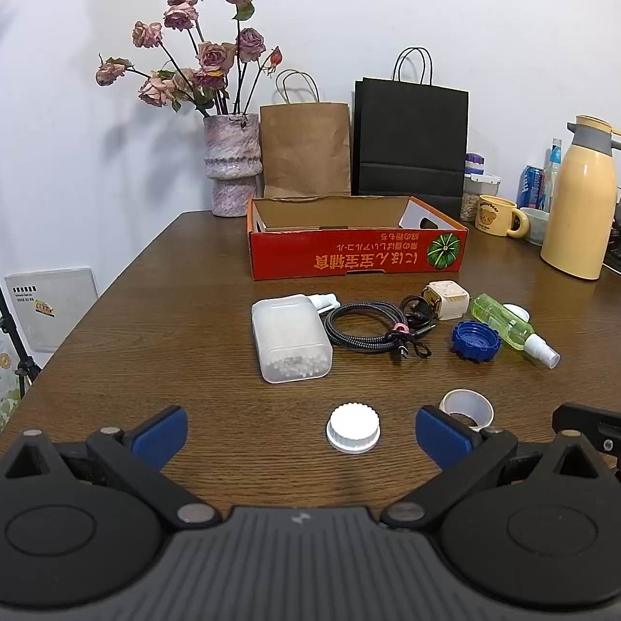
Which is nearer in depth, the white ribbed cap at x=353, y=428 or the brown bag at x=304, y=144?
The white ribbed cap.
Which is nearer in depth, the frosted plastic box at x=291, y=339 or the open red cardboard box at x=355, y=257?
The frosted plastic box.
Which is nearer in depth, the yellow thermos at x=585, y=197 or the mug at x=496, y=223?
The yellow thermos.
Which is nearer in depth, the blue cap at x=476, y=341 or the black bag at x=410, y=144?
The blue cap.
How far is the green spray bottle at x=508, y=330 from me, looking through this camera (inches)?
Around 13.9 inches.
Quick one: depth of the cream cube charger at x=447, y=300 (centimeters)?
Around 39.4 centimeters.
